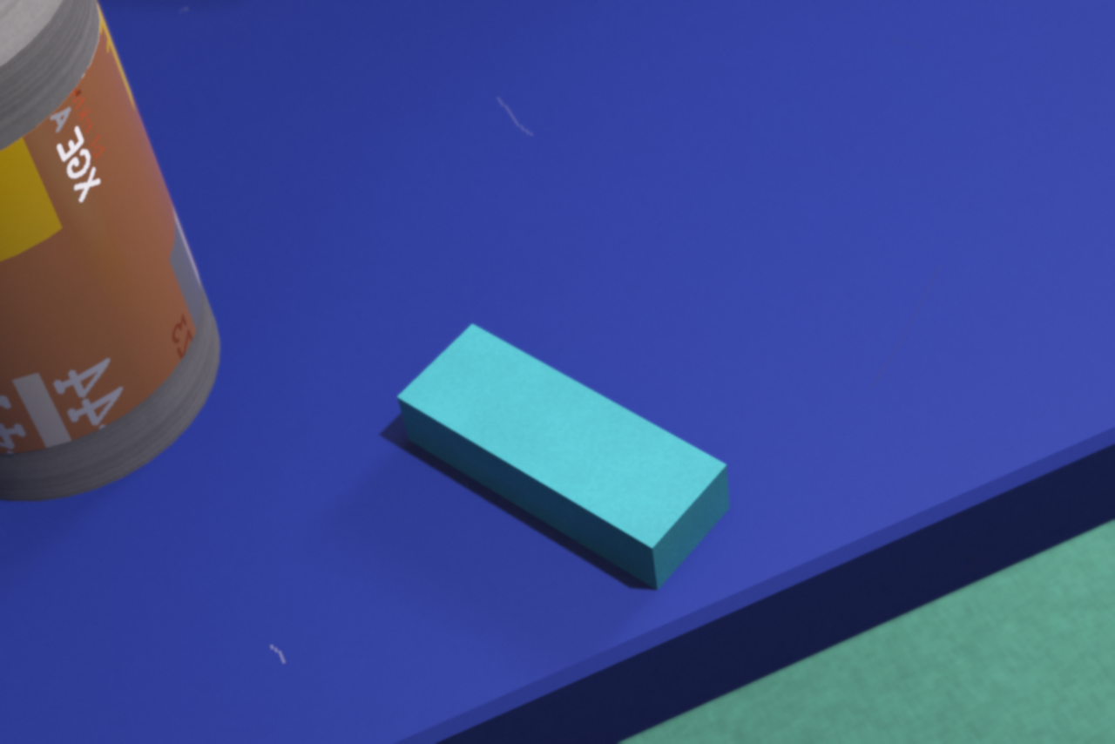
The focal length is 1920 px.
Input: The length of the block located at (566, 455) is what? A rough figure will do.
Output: Probably 0.06 m.
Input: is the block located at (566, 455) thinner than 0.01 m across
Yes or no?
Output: no
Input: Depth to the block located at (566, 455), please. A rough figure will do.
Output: Its depth is about 0.34 m.
